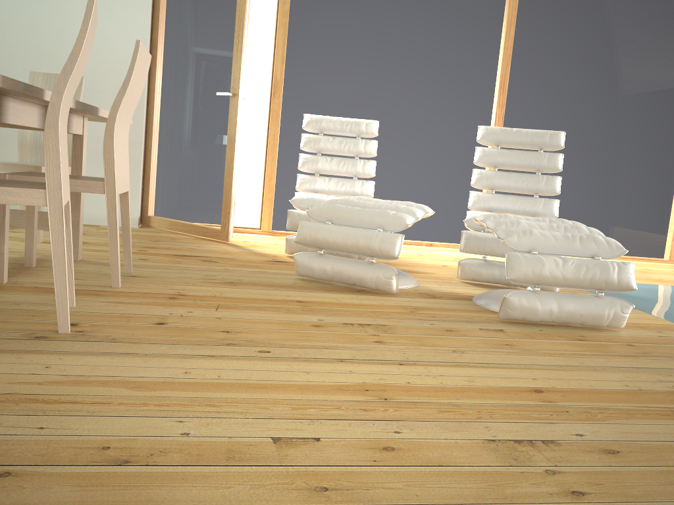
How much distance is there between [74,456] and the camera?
109 centimetres

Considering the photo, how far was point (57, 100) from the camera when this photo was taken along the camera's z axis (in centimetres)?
170

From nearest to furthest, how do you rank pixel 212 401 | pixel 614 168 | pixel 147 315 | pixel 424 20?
pixel 212 401 → pixel 147 315 → pixel 424 20 → pixel 614 168

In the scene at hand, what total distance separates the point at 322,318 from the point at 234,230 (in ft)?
8.37

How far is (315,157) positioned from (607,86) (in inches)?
109

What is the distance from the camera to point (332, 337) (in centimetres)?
201

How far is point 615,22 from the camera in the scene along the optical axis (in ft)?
16.5

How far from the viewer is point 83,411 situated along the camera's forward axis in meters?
1.27

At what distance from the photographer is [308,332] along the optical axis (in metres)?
2.05

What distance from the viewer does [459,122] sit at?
4902 millimetres

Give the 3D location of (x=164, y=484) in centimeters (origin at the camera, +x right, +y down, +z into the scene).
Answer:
(-30, 44, 102)

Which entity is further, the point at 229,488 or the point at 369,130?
the point at 369,130

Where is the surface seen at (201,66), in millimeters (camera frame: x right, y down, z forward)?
(-954, -1182, 4094)

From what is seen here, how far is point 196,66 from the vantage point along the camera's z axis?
162 inches

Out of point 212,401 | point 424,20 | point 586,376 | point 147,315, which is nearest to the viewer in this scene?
point 212,401

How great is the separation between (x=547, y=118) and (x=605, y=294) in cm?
213

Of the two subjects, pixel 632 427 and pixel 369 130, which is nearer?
pixel 632 427

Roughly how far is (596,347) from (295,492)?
1.58 meters

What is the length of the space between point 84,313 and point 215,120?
2.28 meters

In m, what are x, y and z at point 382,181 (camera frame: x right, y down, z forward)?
(0.38, -0.44, 4.85)

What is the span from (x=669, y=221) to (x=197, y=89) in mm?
4331

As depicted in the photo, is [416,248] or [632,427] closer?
[632,427]

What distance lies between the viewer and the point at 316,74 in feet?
15.2
